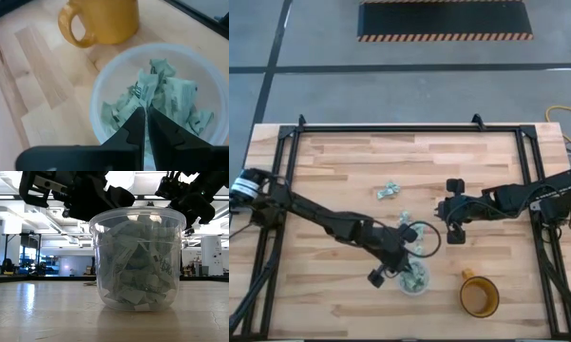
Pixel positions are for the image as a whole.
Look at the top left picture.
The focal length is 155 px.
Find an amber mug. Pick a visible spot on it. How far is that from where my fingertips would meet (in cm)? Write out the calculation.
Where the fingertips would meet: at (146, 113), depth: about 11.0 cm
Amber mug: at (103, 20), depth: about 21.7 cm
Forward = object depth - fingertip depth = 21.7 - 11.0 = 10.7 cm
Right of the fingertips: about -5.1 cm
Down from the fingertips: about -11.3 cm
Distance = sqrt(forward^2 + right^2 + down^2) = sqrt(10.7^2 + (-5.1)^2 + (-11.3)^2) = 16.4 cm
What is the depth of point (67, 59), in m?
0.262
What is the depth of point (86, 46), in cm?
24.2
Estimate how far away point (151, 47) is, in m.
0.141
